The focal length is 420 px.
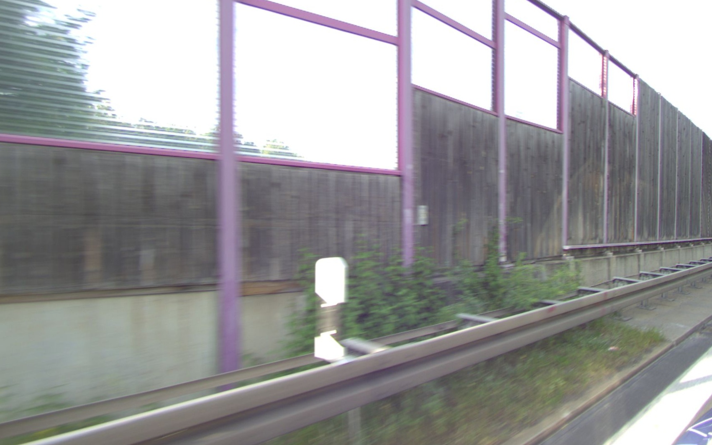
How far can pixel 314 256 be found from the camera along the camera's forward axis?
4239mm

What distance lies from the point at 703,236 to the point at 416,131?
15.1 metres

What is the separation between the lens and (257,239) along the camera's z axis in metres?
3.97

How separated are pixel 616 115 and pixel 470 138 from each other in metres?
5.35

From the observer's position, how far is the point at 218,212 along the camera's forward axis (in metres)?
3.82

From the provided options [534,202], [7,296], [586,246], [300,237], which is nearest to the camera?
[7,296]

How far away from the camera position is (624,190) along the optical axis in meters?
9.17

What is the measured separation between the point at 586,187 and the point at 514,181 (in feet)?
8.42

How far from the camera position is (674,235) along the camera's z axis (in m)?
12.1

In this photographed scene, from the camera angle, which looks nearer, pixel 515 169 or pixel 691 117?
pixel 515 169

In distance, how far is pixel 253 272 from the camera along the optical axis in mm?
3978

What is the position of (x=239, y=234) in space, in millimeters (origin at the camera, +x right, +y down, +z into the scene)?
(-1100, 108, 3938)

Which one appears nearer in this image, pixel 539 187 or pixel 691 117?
pixel 539 187

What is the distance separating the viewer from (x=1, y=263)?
10.2ft

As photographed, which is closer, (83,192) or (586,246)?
(83,192)

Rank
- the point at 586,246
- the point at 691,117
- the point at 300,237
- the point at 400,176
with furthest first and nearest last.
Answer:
1. the point at 691,117
2. the point at 586,246
3. the point at 400,176
4. the point at 300,237

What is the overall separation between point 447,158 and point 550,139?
2727mm

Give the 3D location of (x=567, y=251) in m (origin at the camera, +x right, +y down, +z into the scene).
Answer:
(3.74, 0.50, 7.25)

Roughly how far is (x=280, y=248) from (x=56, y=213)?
180 cm

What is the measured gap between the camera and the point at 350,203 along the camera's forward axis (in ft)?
14.5

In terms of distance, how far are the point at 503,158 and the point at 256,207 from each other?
3.82 metres

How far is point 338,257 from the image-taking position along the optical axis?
168 inches

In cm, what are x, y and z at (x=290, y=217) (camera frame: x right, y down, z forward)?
(-64, -5, 413)
